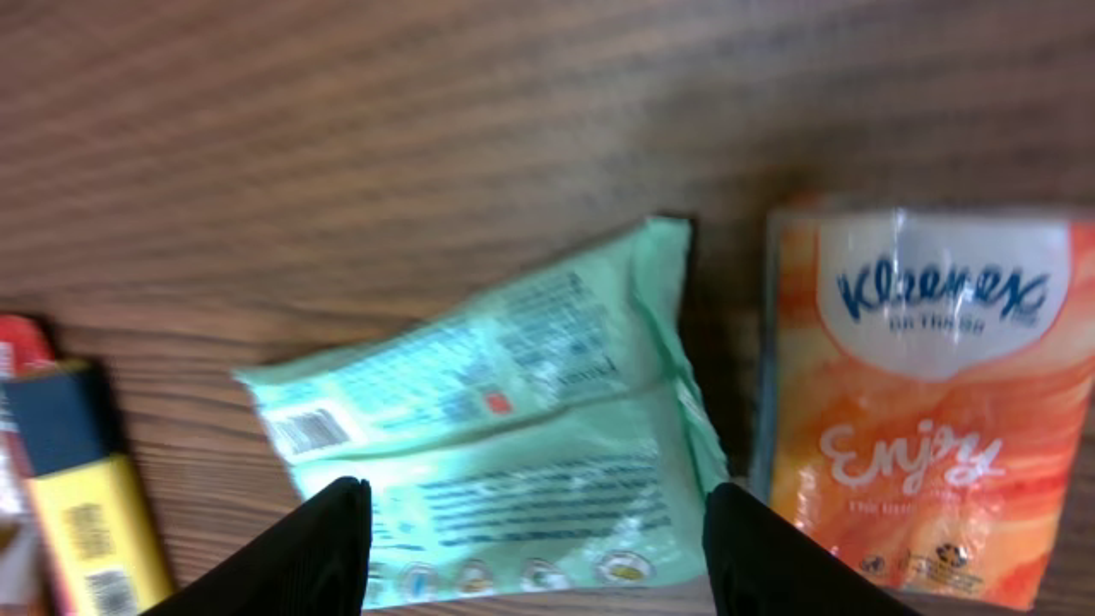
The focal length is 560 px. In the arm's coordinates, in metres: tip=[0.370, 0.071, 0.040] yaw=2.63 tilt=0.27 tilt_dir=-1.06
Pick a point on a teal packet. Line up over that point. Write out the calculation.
Teal packet: at (515, 420)
Going straight down, the gripper lands at: (576, 421)
Offset right in the image ≈ -0.014 m
Offset up in the image ≈ -0.001 m
Image right, in the arm's axes = (cos(yaw), sin(yaw)) = (cos(2.63), sin(2.63)) = (-0.872, 0.490)
Image up, in the arm's axes = (-sin(yaw), cos(yaw)) = (-0.490, -0.872)
Move = offset right × image right + offset up × image up = -0.014 × (-0.872, 0.490) + (-0.001) × (-0.490, -0.872) = (0.013, -0.006) m
Goal = tip + move = (0.370, 0.071) + (0.013, -0.006) = (0.383, 0.065) m
Distance to move = √(0.013² + (-0.006)²) = 0.014 m
Lined up before the move (within 0.02 m)? 0.014 < 0.02, so yes
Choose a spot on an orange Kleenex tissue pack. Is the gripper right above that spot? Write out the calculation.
Orange Kleenex tissue pack: at (929, 331)
Going straight down, the gripper lands at: (576, 421)
Offset right in the image ≈ 0.060 m
Offset up in the image ≈ 0.032 m
Image right, in the arm's axes = (cos(yaw), sin(yaw)) = (cos(2.63), sin(2.63)) = (-0.872, 0.490)
Image up, in the arm's axes = (-sin(yaw), cos(yaw)) = (-0.490, -0.872)
Move = offset right × image right + offset up × image up = 0.060 × (-0.872, 0.490) + 0.032 × (-0.490, -0.872) = (-0.068, 0.001) m
Goal = tip + move = (0.370, 0.071) + (-0.068, 0.001) = (0.302, 0.072) m
Distance to move = √((-0.068)² + 0.001²) = 0.068 m
Lined up (within 0.02 m)? 0.068 ≥ 0.02, so no
